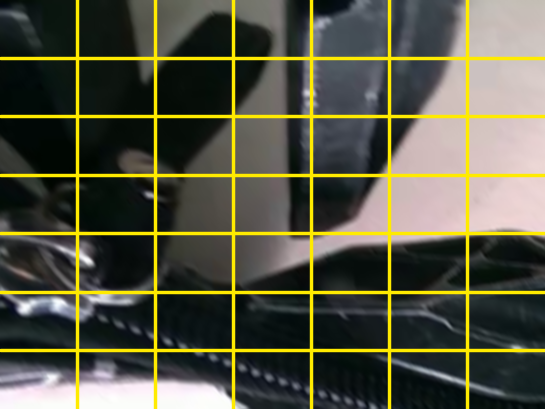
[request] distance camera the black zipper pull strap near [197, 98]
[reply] 3.2 inches
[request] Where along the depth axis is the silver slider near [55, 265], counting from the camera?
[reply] 2.6 inches
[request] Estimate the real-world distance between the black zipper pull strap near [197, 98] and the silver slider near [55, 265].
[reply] 1.0 inches
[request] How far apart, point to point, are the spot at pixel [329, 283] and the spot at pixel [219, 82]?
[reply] 1.0 inches
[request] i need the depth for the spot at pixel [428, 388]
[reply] 3.2 inches
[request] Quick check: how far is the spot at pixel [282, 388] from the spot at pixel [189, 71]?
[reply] 1.5 inches
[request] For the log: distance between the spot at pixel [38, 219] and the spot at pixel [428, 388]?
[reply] 1.9 inches
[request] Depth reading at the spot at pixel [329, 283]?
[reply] 3.3 inches
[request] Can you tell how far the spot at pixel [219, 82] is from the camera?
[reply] 3.3 inches
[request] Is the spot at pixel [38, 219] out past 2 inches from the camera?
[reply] yes
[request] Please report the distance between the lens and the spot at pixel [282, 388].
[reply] 2.9 inches
